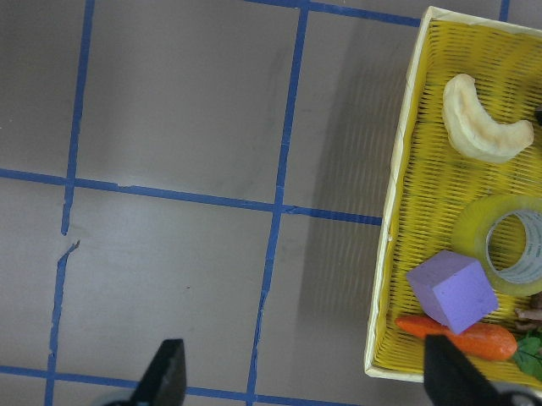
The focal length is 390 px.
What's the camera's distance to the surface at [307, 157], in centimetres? 46.5
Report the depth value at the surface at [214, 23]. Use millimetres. 448
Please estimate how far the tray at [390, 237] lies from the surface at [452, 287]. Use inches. 3.2
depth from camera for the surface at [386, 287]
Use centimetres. 43.8
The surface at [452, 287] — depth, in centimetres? 40.8
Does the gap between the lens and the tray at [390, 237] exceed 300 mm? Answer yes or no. Yes
